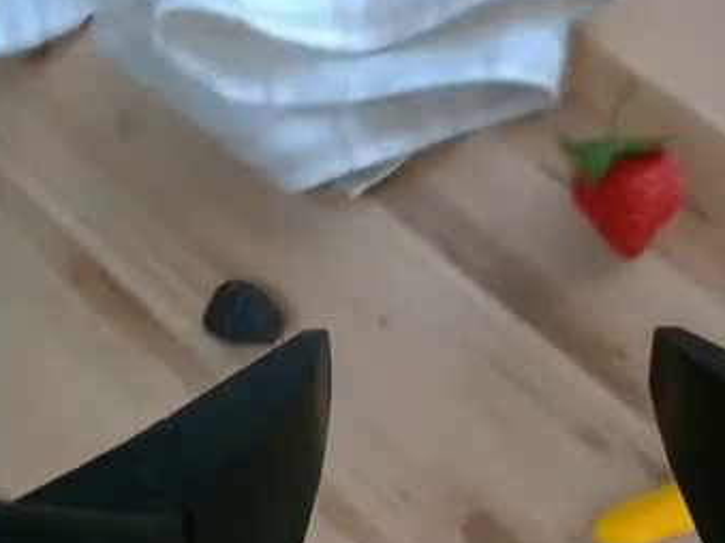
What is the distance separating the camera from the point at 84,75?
289mm

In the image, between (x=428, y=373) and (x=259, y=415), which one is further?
(x=428, y=373)

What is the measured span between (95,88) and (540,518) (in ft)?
0.771

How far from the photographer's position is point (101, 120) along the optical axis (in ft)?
0.939

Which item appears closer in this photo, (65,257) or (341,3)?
(341,3)

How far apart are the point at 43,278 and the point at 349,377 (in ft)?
0.447

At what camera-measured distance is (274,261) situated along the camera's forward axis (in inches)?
10.24

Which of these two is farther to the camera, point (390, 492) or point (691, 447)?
point (390, 492)

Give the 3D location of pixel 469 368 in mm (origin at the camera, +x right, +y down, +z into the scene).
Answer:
(37, 33, 236)

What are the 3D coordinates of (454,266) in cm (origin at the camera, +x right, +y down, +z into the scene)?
(3.2, -0.2, 23.8)

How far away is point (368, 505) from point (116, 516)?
207mm

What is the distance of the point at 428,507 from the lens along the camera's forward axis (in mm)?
241

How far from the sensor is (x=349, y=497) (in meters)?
0.250

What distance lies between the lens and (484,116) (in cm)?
22.7

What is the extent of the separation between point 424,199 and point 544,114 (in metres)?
0.050

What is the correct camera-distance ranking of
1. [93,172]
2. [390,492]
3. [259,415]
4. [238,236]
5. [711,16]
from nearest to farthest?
1. [259,415]
2. [711,16]
3. [390,492]
4. [238,236]
5. [93,172]

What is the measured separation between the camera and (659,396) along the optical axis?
9.9 cm

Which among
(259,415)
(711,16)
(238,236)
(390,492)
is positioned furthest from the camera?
(238,236)

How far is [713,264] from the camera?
0.687 ft

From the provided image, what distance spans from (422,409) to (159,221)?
12.5 centimetres

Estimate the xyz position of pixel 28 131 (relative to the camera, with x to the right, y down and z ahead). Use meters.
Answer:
(-0.137, -0.058, 0.298)

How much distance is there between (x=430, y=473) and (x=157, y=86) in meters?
0.165

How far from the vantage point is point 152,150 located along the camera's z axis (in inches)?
10.94
